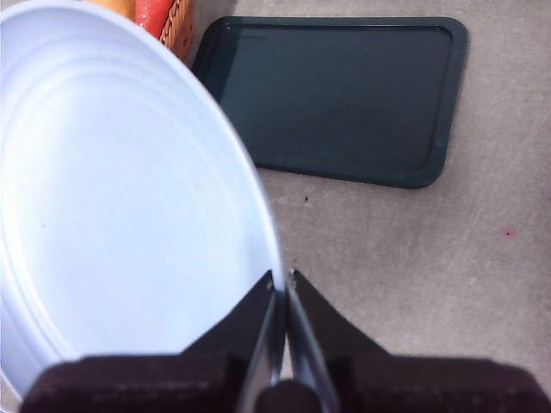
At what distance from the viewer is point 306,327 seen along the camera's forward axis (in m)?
0.092

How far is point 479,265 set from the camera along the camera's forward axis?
0.958ft

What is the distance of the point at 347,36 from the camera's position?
382 millimetres

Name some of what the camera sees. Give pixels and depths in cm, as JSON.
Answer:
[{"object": "black tray", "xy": [344, 95], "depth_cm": 36.3}, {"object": "blue plate", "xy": [112, 206], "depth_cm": 17.2}]

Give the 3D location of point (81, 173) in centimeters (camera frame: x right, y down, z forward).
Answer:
(-9.0, -1.4, 17.5)

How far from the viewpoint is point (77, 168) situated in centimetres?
17.5

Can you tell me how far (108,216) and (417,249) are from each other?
23.0cm

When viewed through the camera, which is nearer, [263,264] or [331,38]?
[263,264]

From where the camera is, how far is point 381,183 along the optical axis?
1.078ft

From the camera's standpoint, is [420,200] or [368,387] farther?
[420,200]

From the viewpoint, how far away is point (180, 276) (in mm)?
165

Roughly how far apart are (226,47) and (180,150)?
31.3cm

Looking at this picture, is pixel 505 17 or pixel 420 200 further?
pixel 505 17

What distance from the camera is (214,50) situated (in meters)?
0.426

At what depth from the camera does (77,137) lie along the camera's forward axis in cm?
17.0

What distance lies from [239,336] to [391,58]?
1.114 ft

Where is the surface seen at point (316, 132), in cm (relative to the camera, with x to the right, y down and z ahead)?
(3.2, -6.8, 36.1)

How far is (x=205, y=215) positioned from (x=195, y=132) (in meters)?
0.033
